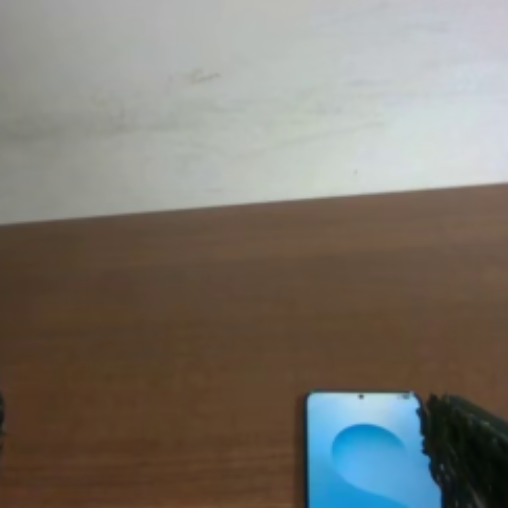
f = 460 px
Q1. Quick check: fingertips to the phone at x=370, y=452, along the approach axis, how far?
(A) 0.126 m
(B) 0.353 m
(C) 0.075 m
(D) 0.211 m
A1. A

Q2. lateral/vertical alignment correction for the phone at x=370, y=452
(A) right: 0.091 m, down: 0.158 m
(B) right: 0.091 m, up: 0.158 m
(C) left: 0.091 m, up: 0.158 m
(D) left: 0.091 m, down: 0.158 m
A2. A

